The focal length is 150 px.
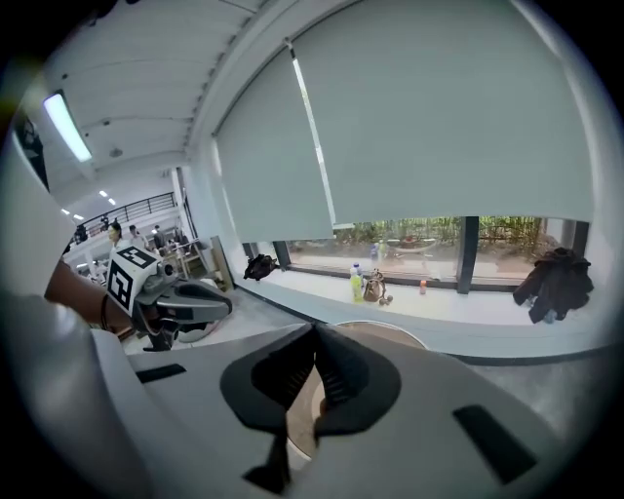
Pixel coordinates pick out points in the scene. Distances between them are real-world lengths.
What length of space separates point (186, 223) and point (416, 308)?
8.894 meters

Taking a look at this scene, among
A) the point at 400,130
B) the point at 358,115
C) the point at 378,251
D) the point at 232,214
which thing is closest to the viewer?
the point at 400,130

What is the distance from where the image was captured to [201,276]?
3.027m

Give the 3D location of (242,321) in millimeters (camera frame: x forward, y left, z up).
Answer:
(1690, 940, -913)

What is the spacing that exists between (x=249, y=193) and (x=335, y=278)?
1440 millimetres

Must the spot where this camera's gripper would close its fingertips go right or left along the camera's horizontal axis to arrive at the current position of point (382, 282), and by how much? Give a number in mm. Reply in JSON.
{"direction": "right", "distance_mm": 471}

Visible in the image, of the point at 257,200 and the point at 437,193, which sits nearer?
the point at 437,193

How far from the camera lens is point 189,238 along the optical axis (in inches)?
235.83

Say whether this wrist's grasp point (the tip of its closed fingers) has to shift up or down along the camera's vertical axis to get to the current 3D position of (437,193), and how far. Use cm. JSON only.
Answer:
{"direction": "up", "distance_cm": 36.4}

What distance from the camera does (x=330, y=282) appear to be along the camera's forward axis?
1.350 meters

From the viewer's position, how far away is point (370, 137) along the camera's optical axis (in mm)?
744

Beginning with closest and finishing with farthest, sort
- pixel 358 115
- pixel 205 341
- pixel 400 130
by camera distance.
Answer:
1. pixel 400 130
2. pixel 358 115
3. pixel 205 341

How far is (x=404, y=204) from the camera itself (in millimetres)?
772

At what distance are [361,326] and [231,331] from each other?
5.232 feet

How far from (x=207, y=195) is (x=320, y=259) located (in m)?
2.228

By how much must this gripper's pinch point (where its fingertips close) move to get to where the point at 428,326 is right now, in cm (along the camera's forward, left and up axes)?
(57.3, -66.9, -39.4)

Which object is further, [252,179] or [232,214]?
[232,214]

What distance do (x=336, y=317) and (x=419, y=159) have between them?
1.242 meters

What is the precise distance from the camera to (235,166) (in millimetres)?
1686

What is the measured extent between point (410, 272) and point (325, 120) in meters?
1.322

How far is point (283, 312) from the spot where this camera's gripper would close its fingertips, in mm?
1815

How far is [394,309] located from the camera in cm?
82.4

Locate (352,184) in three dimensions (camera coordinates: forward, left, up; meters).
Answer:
(0.930, -0.252, 0.445)

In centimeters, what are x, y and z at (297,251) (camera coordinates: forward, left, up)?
(183.0, 21.4, -1.7)

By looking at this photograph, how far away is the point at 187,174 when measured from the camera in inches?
106.64

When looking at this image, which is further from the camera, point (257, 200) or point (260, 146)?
point (257, 200)

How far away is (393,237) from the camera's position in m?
1.080
